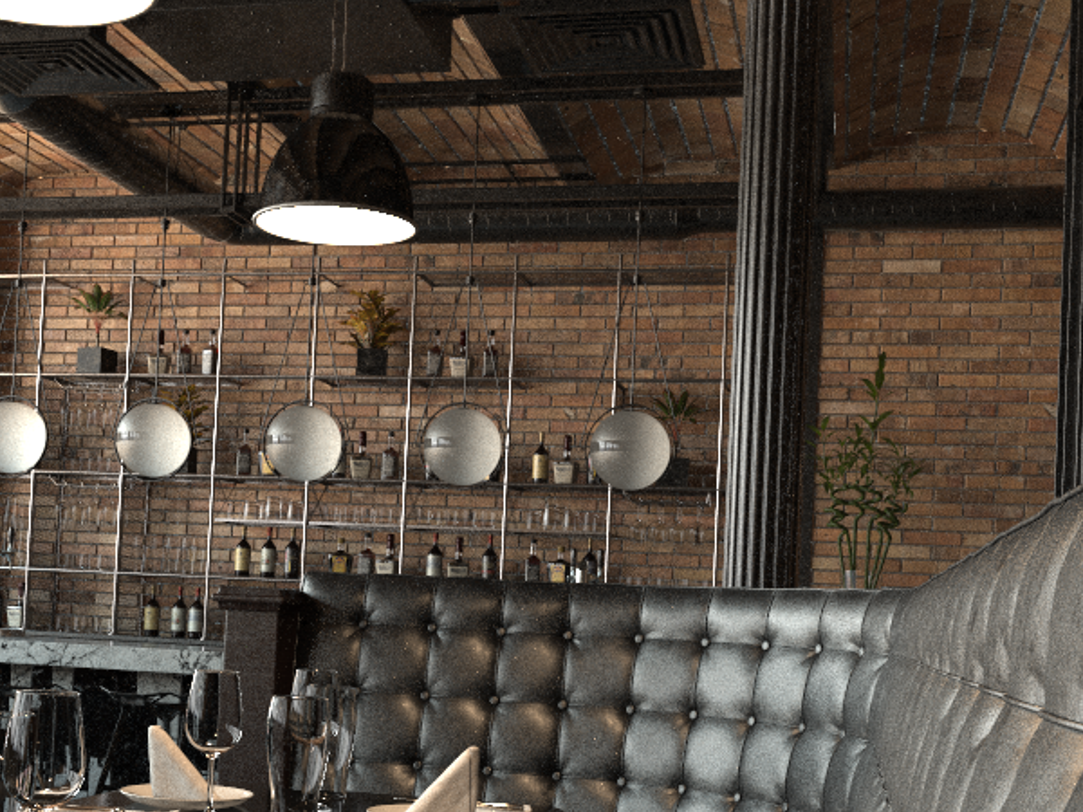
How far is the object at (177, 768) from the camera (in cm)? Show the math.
Edges: (148, 727), (246, 799)
Actual size ≈ 21.5 cm
Size in pixels = √((246 - 148)² + (799 - 727)²) = 122 px
Focal length ≈ 1600 px
Distance from the camera = focal length · actual size / size in pixels = 1600 · 21.5 / 122 = 282.0 cm
